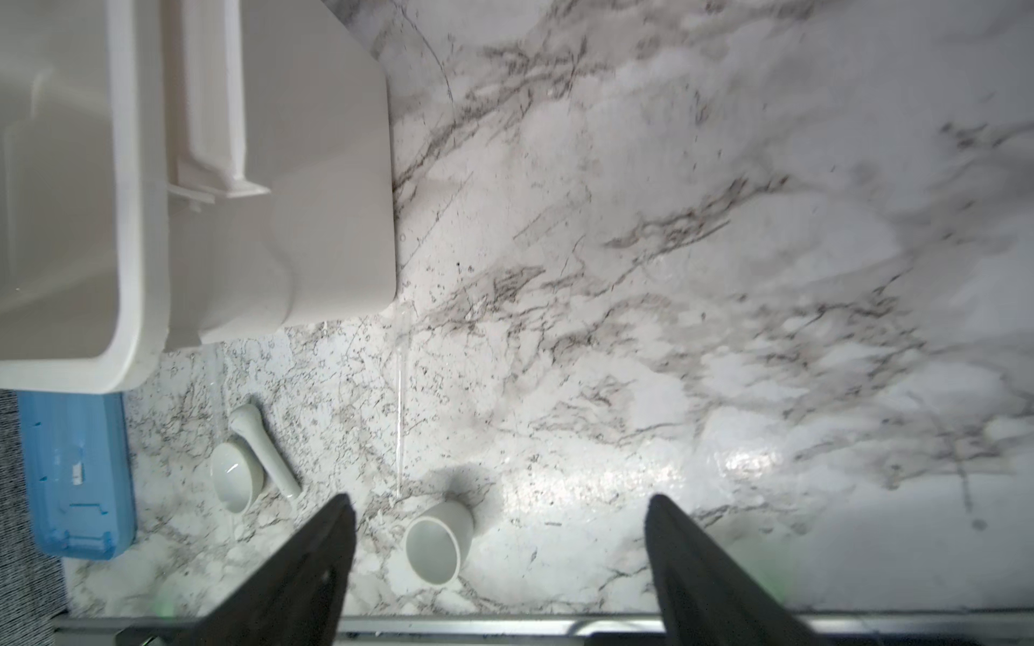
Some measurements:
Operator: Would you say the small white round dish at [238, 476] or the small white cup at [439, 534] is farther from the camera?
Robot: It's the small white round dish.
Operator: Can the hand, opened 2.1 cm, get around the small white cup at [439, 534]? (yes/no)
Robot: no
